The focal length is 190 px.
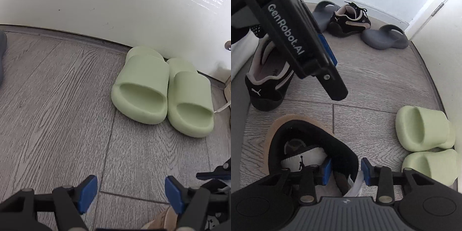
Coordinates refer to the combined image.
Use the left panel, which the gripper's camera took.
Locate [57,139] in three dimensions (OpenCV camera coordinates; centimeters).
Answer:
(-9.3, 3.6, 28.0)

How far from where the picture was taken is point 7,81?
34.0cm

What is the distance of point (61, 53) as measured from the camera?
44.2cm

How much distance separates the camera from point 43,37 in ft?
1.587

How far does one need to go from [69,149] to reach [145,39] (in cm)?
37.0

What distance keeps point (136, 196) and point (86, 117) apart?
15.9cm

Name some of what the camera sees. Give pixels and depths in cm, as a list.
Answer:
- small metal doorstop (230, 46): 41.7 cm

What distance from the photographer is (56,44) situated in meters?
0.465

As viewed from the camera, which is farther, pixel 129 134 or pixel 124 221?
pixel 129 134

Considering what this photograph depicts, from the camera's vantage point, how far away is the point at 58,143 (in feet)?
0.901

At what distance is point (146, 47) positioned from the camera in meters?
0.490

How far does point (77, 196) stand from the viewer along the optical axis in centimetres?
9.7

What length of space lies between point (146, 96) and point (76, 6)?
1.081 ft

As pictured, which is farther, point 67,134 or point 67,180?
point 67,134

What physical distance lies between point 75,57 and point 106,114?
195 mm

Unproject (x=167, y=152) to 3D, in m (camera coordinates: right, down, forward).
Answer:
(0.093, 0.065, 0.311)

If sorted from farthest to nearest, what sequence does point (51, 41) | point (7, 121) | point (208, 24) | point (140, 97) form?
point (51, 41)
point (208, 24)
point (140, 97)
point (7, 121)

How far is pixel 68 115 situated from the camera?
1.034 ft
